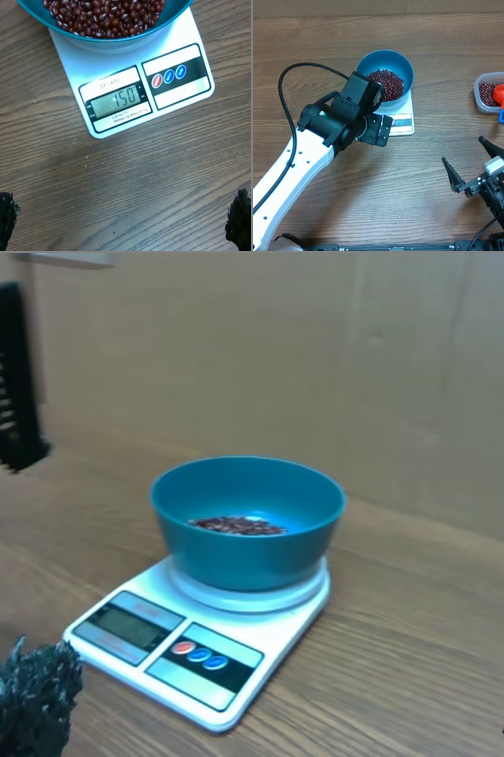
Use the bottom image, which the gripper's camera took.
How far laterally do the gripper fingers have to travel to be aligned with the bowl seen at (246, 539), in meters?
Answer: Left by 0.041 meters.
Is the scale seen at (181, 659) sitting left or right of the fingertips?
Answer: Left.
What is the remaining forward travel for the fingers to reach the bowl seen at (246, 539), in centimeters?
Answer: 21.2 centimeters.
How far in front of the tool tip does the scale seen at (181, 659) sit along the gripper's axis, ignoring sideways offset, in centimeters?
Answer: 17.6 centimeters.
